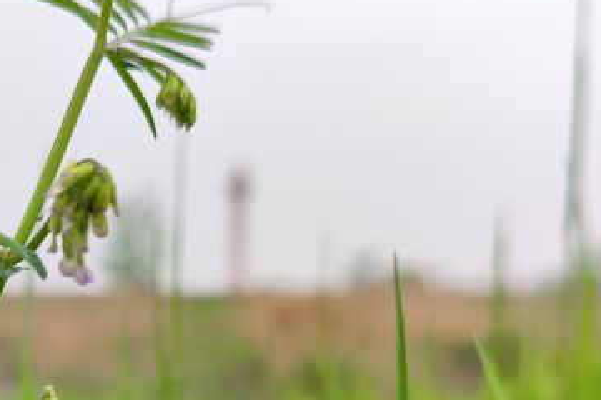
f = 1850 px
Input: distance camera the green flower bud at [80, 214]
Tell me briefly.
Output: The camera is 0.206 meters from the green flower bud at [80, 214].
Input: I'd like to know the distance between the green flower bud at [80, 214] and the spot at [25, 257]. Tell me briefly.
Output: Looks like 0.008 meters.
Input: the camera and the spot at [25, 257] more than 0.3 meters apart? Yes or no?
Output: No.
